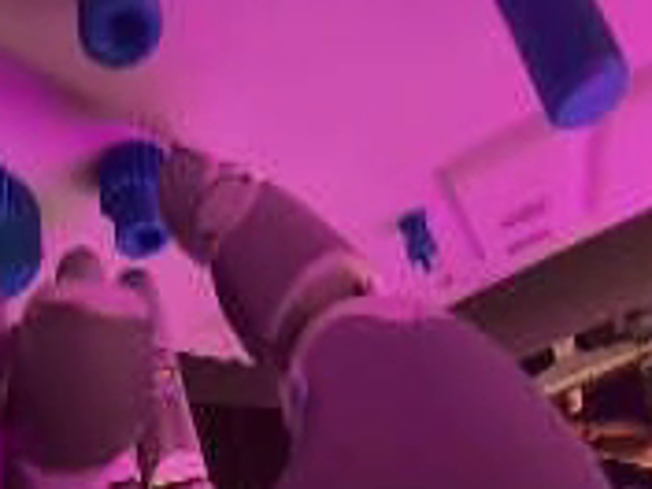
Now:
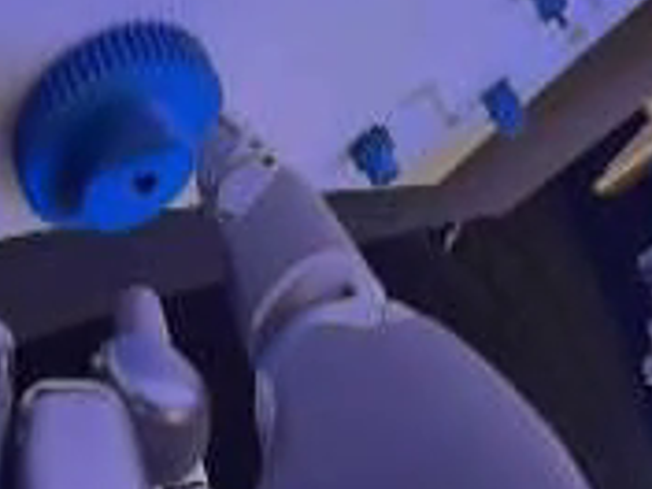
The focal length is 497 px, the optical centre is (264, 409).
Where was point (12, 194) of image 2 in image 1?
out of view
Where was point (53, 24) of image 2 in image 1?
out of view
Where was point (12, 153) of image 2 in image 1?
out of view
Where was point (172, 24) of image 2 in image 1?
out of view
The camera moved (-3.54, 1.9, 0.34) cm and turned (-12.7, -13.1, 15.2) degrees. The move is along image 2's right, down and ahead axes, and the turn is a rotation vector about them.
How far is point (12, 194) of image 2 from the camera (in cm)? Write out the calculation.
In image 1: out of view, so can't triangulate
Estimated depth ≈ 13.2 cm
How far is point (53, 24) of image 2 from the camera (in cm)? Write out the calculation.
In image 1: out of view, so can't triangulate
Estimated depth ≈ 9.1 cm
